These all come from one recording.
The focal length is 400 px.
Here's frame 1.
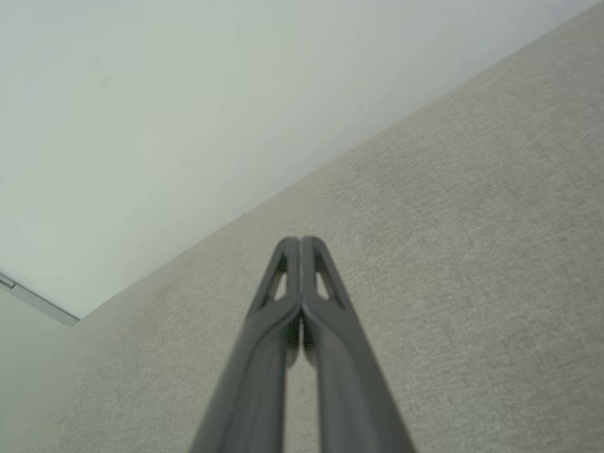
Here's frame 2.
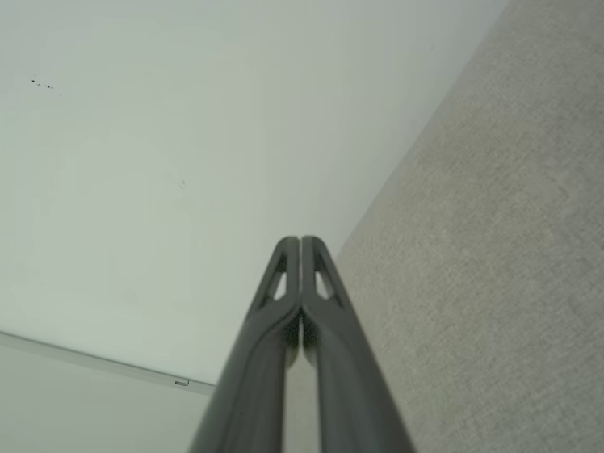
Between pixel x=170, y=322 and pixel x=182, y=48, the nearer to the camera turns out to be pixel x=182, y=48.
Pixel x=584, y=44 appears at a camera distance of 228 mm.
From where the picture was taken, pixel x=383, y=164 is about 668 mm away.
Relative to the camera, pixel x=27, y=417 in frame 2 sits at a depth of 742 mm.
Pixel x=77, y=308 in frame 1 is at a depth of 1074 mm.
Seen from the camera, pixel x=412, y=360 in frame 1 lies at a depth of 226 mm.
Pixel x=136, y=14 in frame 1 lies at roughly 572 mm from the camera.
